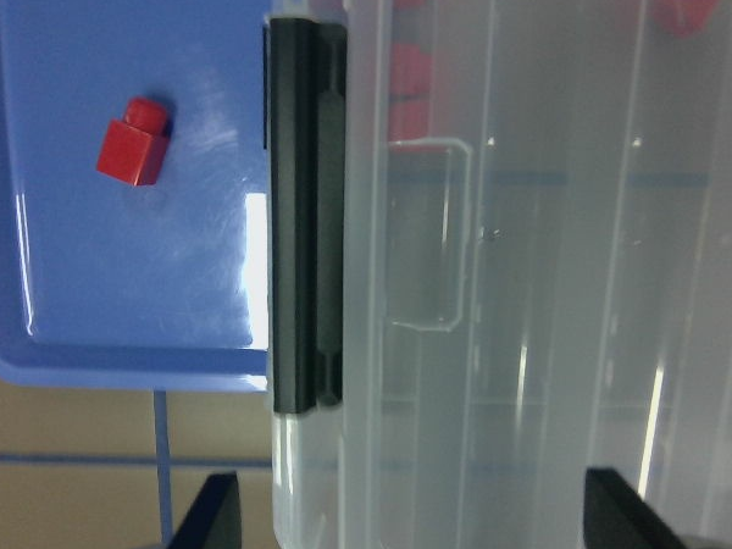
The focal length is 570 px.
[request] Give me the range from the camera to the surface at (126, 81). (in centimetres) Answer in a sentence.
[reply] Relative to the camera, the surface at (126, 81) sits at a depth of 40.5 centimetres.
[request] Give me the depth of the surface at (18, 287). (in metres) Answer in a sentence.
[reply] The depth of the surface at (18, 287) is 0.432 metres.
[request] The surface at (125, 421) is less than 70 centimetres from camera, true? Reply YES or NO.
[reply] YES
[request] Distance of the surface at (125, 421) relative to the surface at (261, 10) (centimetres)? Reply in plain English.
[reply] Straight-line distance, the surface at (261, 10) to the surface at (125, 421): 33.2 centimetres.
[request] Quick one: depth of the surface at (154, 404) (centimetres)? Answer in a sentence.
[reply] From the lens, the surface at (154, 404) is about 45.3 centimetres away.
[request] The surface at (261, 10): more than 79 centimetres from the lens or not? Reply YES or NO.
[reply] NO
